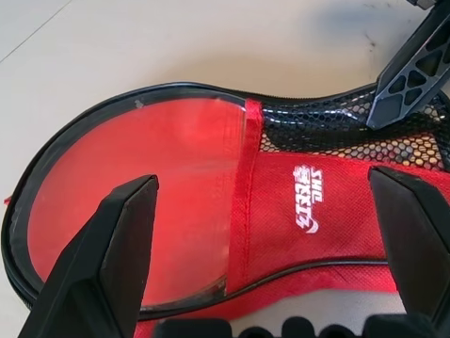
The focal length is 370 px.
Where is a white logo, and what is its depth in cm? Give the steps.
Location: (308, 198)
Endpoints: (307, 165), (309, 232)
Size in pixels = sqrt((309 - 307)**2 + (232 - 165)**2) = 67 px
Actual size ~ 3.9 cm
Depth = focal length * actual size / size in pixels = 370 * 3.9 / 67 = 21.5 cm
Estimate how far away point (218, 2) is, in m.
0.38
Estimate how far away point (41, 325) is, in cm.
6.9
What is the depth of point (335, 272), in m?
0.19
